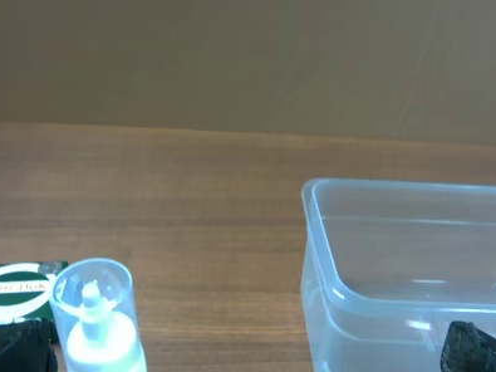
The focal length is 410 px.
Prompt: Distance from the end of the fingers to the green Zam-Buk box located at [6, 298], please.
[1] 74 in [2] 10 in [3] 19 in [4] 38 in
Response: 2

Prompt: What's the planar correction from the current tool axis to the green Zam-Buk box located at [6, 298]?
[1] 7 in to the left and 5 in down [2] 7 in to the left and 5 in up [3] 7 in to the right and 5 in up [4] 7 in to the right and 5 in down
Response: 1

